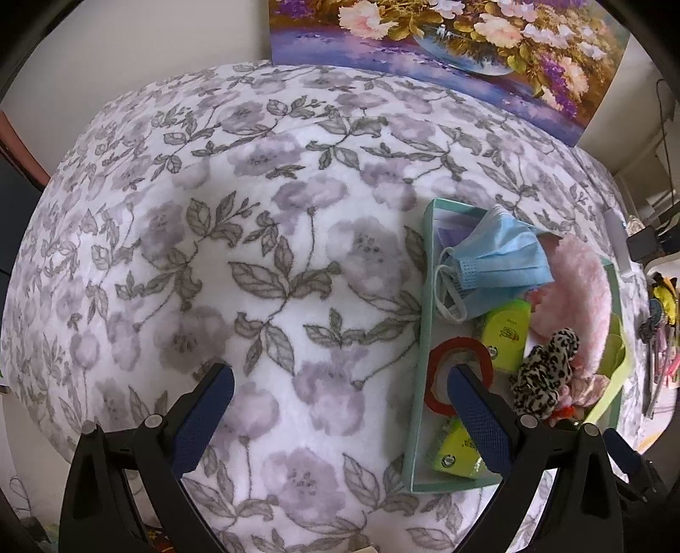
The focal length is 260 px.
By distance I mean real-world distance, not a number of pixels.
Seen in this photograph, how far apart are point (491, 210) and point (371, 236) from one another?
108 millimetres

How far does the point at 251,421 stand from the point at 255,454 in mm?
28

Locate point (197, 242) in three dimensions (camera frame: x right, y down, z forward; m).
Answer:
(-0.133, -0.047, 0.218)

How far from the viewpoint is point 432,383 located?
17.3 centimetres

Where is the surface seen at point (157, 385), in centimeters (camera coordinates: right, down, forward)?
(-16.0, 8.3, 18.0)

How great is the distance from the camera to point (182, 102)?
28.8 centimetres

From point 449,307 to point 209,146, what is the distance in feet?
1.037

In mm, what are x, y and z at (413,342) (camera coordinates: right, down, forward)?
(60, 40, 200)

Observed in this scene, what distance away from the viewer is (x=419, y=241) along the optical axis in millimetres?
224

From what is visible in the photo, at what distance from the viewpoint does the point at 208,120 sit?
0.270m

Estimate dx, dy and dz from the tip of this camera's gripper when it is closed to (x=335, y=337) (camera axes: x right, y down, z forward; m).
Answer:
(-0.002, 0.000, 0.069)

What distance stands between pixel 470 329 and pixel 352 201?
156 mm

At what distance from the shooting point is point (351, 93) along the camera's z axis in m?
0.286

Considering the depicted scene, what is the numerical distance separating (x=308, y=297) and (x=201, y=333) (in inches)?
3.79

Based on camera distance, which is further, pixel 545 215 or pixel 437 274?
pixel 545 215

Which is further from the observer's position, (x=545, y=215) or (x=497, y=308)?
(x=545, y=215)

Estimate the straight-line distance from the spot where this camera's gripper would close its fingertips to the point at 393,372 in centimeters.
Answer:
8.1

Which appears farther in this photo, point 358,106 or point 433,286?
point 358,106

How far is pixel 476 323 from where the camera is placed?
19.8 cm

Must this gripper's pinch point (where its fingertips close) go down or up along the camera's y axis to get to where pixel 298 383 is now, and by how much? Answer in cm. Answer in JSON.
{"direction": "down", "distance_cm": 3.4}

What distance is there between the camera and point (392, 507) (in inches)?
6.26

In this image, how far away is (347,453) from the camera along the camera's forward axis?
174 millimetres

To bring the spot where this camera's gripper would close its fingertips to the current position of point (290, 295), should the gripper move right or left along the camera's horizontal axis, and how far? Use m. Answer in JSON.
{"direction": "left", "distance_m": 0.039}

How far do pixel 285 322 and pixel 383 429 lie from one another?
0.374ft

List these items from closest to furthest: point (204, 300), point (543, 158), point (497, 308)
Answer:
point (497, 308), point (204, 300), point (543, 158)

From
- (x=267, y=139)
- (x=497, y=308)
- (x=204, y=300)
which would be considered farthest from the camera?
(x=267, y=139)

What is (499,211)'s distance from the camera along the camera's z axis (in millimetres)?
177
